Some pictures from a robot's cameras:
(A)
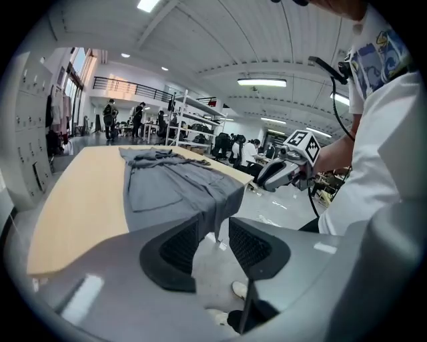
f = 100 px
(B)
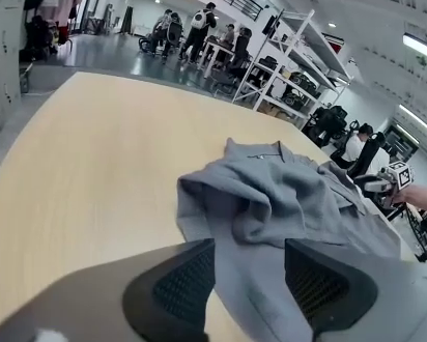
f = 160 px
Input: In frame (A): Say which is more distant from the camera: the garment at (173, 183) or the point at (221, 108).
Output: The point at (221, 108) is further away.
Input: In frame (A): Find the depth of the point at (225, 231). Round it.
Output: 3 ft.
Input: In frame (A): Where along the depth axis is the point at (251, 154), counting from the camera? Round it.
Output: The depth is 7 ft.
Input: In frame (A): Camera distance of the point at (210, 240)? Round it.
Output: Its depth is about 3 ft.
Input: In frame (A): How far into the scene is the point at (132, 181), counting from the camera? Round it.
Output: I'd say 1 ft.
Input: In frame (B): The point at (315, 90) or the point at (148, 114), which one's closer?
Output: The point at (148, 114) is nearer.
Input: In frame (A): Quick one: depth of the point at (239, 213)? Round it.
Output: Estimated at 5 ft.
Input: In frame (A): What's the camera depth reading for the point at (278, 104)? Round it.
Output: Its depth is about 9 ft.
